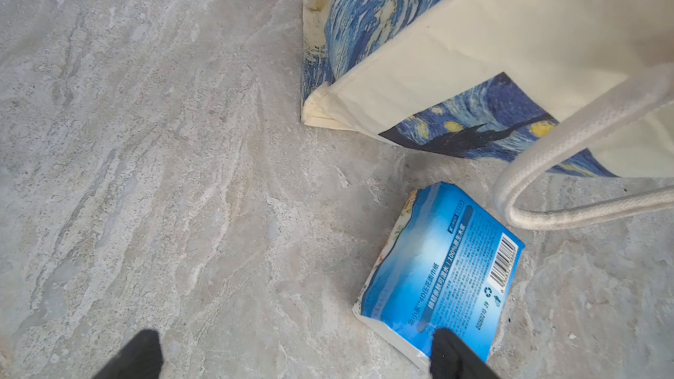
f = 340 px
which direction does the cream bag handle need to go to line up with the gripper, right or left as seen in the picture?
left

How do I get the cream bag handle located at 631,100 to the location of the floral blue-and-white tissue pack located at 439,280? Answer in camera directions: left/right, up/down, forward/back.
0.005 meters left / 0.117 meters down / 0.154 meters forward

